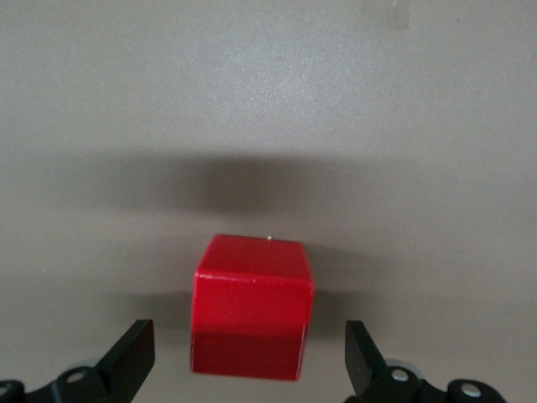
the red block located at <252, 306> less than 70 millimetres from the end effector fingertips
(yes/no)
yes
